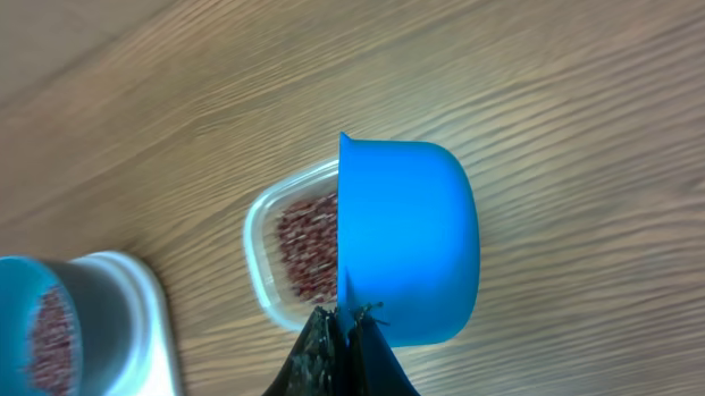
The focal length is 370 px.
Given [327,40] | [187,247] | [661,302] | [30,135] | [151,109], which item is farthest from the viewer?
[30,135]

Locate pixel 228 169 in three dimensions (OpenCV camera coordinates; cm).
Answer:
(-12.9, -3.0, 38.3)

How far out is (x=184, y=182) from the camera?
39.9 centimetres

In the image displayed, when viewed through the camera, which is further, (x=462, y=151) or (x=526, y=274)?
(x=462, y=151)

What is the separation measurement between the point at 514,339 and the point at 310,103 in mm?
276

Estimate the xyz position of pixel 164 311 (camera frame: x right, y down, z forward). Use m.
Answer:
(-0.195, 0.117, 0.379)

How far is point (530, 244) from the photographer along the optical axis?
0.294 meters

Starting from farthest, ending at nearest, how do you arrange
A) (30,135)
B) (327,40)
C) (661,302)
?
1. (30,135)
2. (327,40)
3. (661,302)

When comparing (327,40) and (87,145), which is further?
(87,145)

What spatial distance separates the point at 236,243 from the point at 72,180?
251mm

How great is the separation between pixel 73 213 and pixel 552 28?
1.802 feet

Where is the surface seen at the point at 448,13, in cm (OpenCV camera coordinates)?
(8.7, -16.7, 33.1)

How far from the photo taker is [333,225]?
0.310 m

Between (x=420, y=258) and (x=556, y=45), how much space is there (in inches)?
11.47

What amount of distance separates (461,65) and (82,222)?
460 mm

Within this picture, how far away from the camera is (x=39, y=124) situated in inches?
18.77

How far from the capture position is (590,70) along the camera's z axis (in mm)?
293

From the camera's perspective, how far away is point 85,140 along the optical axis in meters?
0.449

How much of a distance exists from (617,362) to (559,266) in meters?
0.077

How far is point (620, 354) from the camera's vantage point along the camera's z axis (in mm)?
269

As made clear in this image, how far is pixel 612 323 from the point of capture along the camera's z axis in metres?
0.272

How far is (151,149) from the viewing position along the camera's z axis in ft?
1.367

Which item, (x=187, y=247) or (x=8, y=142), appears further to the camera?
(x=8, y=142)
